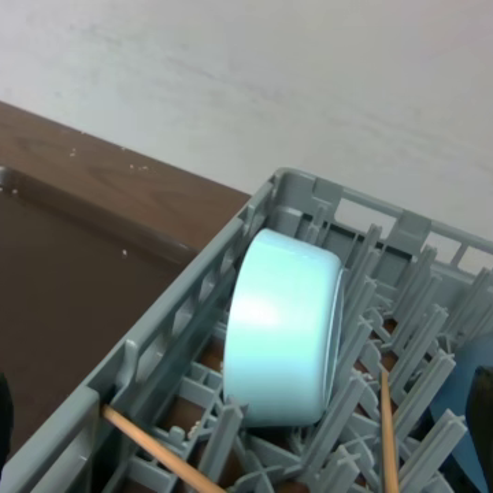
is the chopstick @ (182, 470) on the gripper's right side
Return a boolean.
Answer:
false
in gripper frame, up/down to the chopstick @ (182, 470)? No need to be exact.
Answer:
0.09 meters down
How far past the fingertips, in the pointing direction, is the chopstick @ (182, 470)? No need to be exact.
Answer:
0.06 meters
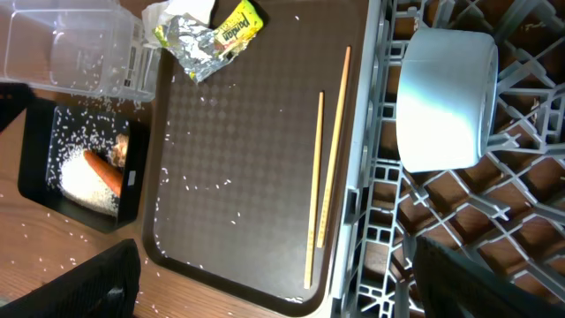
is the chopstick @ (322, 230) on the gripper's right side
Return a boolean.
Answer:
true
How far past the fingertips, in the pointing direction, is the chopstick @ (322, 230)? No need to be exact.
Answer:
0.21 meters
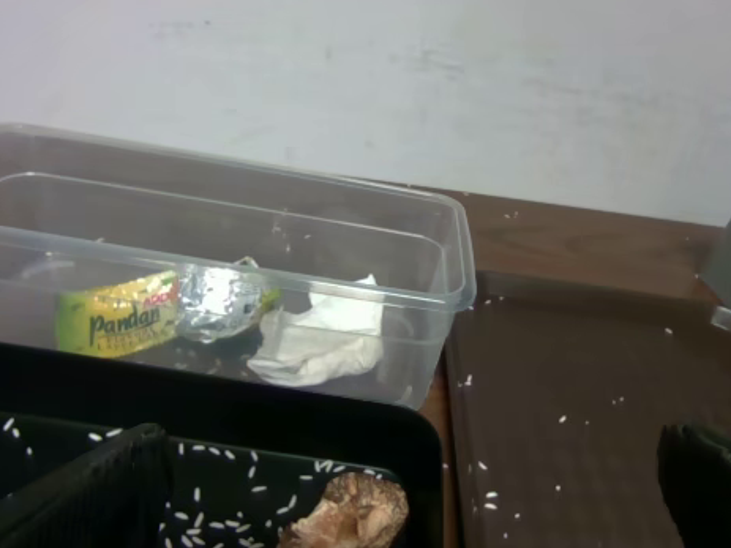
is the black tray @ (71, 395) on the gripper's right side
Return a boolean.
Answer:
false
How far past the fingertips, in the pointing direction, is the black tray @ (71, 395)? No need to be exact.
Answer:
0.13 meters
